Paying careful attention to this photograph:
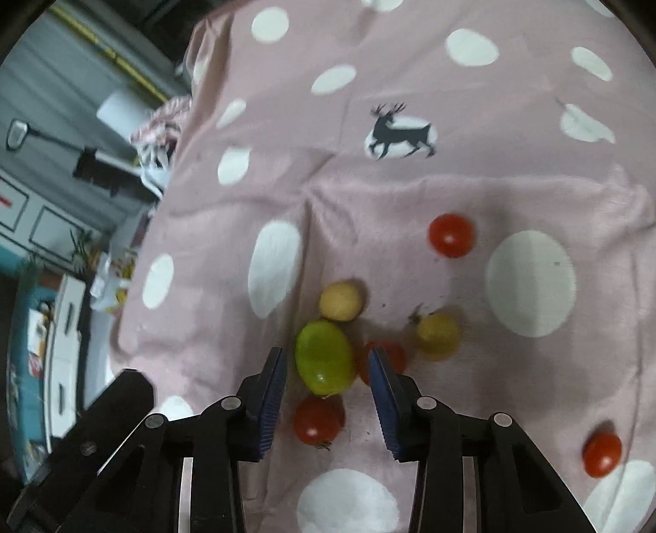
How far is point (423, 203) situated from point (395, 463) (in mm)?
163

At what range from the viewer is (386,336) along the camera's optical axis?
0.155 metres

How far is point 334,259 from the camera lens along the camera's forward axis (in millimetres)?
188

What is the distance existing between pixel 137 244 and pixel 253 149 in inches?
52.56

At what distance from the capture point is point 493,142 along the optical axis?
17.0cm

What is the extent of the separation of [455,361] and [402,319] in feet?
0.139

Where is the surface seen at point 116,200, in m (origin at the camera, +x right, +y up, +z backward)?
(-1.454, 0.488, -1.347)

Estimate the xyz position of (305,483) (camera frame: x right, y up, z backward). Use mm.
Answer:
(-15, -141, -128)

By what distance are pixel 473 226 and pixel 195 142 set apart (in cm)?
48.0

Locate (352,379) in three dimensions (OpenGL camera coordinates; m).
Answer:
(0.014, -0.064, -0.139)

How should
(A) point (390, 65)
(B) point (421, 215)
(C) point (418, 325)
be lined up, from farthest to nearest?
1. (A) point (390, 65)
2. (B) point (421, 215)
3. (C) point (418, 325)

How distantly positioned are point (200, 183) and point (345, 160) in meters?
0.221

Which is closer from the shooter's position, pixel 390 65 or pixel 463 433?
pixel 463 433

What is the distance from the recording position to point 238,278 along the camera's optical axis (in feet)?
0.703

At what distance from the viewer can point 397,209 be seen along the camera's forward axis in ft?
0.559

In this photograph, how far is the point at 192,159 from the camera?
0.370 metres

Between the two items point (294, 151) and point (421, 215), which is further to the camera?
point (294, 151)

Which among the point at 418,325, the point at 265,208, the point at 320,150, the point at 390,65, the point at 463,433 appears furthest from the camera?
the point at 390,65

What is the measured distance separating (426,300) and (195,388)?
0.673ft

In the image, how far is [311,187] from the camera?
0.183m

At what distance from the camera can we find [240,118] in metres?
0.368

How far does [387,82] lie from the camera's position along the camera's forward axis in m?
0.255

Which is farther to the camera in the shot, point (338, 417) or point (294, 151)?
point (294, 151)
